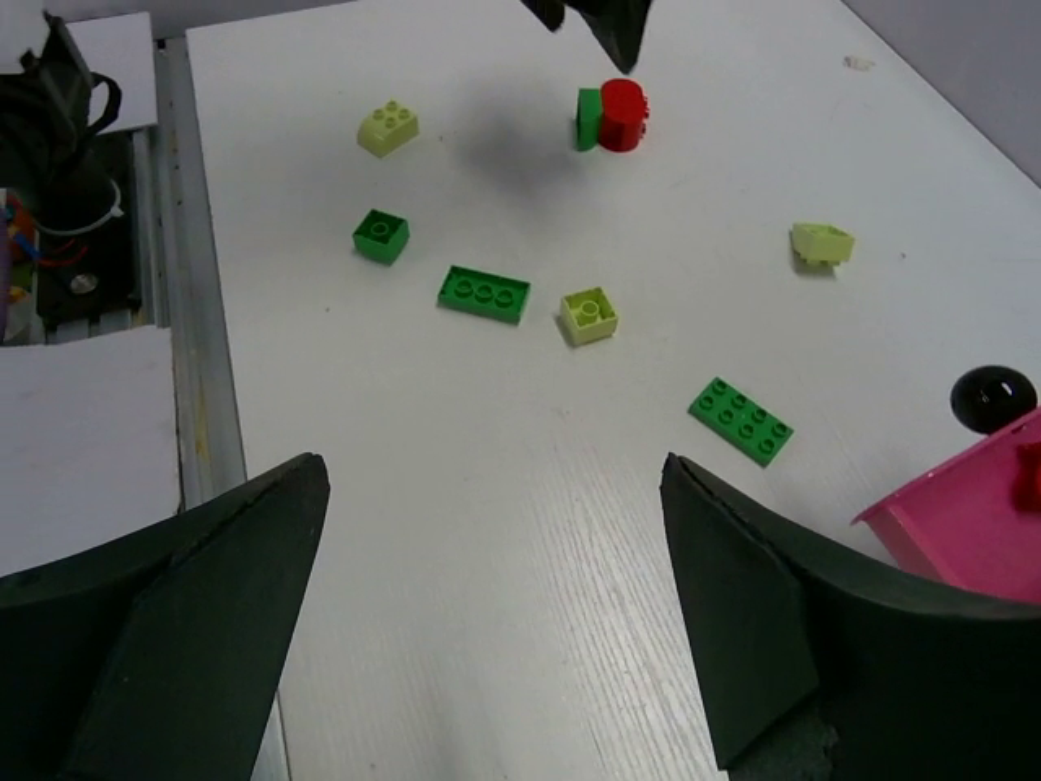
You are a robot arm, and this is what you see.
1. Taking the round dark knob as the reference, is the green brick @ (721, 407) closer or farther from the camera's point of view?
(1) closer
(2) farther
2
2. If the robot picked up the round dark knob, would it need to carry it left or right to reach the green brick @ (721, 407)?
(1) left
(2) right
1
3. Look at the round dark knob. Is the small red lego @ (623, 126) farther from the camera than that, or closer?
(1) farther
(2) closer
1
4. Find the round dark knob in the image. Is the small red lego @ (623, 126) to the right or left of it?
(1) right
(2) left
2
